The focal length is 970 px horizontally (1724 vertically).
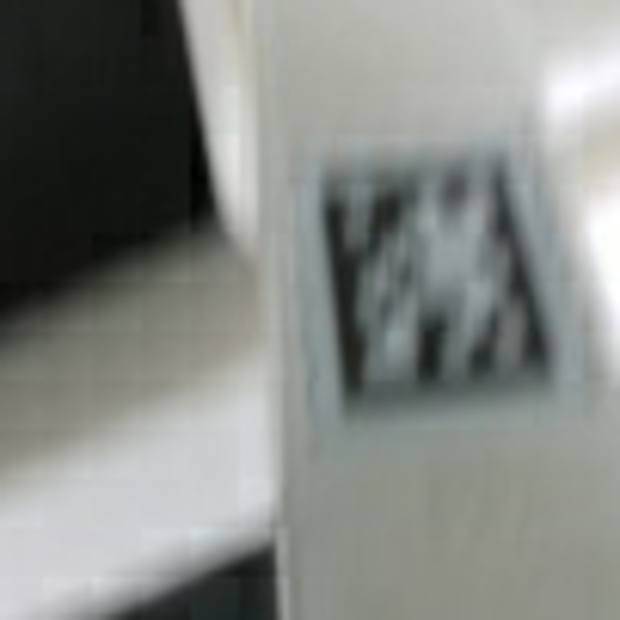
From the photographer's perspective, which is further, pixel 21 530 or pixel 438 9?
pixel 21 530

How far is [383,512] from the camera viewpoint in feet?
0.290

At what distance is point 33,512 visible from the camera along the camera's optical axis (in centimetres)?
18.5

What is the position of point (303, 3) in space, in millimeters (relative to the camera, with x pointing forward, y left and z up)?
(130, 1, 23)

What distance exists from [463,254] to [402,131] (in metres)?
0.015

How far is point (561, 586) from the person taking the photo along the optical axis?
0.083 meters

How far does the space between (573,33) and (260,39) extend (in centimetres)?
7.1

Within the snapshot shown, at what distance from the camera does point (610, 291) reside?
17.8cm

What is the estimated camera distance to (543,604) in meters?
0.083

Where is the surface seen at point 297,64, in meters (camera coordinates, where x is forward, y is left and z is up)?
(0.123, 0.002, 0.017)

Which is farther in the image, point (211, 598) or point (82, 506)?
point (211, 598)

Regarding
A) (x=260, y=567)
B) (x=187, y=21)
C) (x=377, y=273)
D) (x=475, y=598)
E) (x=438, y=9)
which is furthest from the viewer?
(x=260, y=567)

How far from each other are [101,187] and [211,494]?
0.043 metres

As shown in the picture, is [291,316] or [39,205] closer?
[291,316]

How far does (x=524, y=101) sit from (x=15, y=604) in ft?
0.401

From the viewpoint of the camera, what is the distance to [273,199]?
11.3 centimetres

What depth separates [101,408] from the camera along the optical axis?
0.181 meters

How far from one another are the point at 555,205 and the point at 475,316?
0.56 inches

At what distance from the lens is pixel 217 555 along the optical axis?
0.233 m

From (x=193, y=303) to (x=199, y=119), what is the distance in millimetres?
22

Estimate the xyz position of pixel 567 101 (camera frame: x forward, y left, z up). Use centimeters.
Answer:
(17.1, -4.5, 2.0)

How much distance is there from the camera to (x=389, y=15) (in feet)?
0.417

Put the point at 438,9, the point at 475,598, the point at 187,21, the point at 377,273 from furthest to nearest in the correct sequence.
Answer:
the point at 187,21, the point at 438,9, the point at 377,273, the point at 475,598
